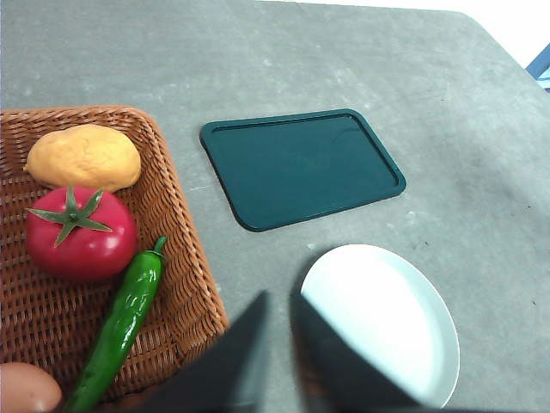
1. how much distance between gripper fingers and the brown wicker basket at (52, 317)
28.4 cm
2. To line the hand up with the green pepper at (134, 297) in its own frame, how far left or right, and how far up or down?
left by 12.2 cm / down by 11.1 cm
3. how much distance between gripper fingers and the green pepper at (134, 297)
23.7 cm
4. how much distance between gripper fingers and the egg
23.5 cm
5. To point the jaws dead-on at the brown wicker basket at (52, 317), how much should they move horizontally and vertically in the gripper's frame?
left by 19.0 cm / down by 12.9 cm
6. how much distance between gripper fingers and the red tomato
22.8 cm
